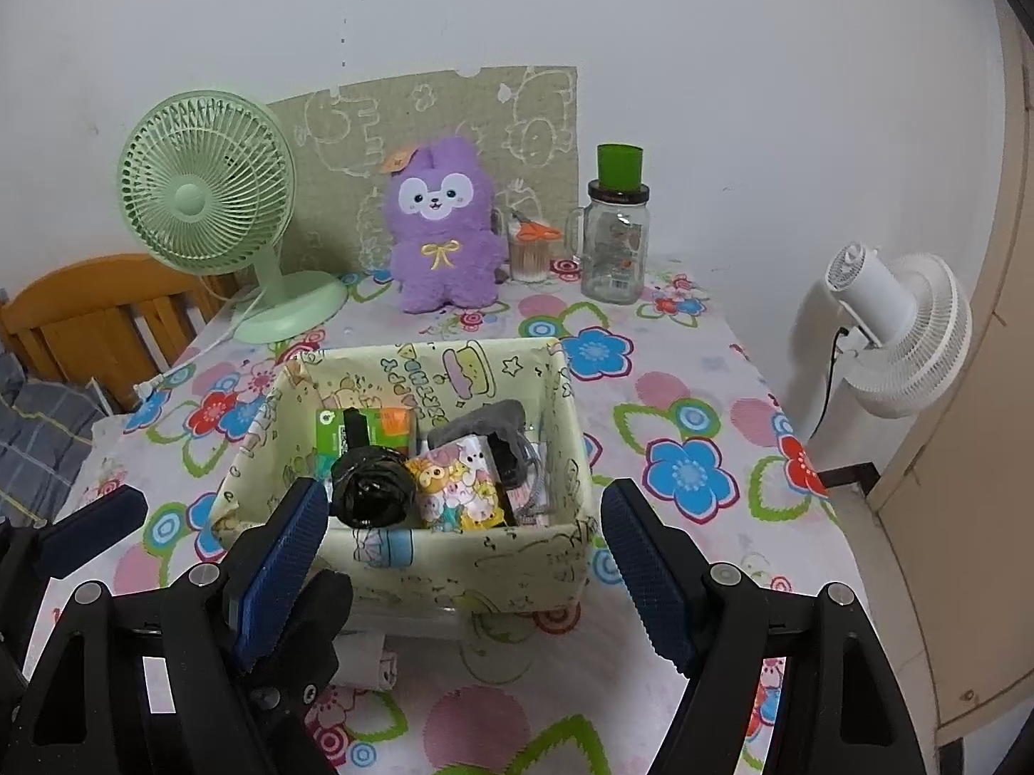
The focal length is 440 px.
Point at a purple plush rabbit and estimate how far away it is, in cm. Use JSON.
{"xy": [449, 253], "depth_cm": 49.1}
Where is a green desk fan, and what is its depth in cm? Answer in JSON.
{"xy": [207, 182], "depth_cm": 35.1}
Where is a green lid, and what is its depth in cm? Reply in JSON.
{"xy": [618, 162], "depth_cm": 41.4}
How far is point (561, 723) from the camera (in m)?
0.177
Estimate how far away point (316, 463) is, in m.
0.306
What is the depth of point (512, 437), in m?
0.272
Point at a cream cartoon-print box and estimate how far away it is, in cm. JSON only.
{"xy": [496, 568], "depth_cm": 18.8}
